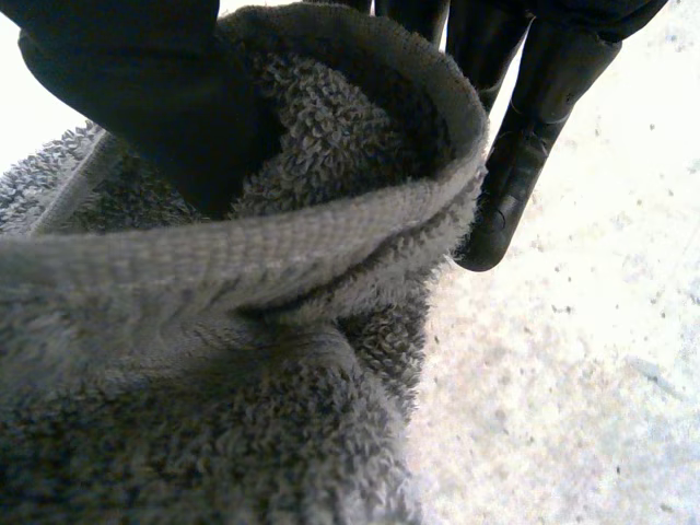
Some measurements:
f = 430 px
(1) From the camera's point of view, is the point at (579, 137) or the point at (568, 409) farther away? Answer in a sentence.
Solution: Measured from the camera, the farther of the point at (568, 409) and the point at (579, 137) is the point at (579, 137).
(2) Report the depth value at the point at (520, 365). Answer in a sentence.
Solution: The z-distance from the camera to the point at (520, 365) is 58.1 cm.
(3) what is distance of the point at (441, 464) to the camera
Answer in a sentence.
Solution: The photo places the point at (441, 464) at a depth of 56.3 cm.
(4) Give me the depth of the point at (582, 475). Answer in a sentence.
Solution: The photo places the point at (582, 475) at a depth of 52.4 cm.
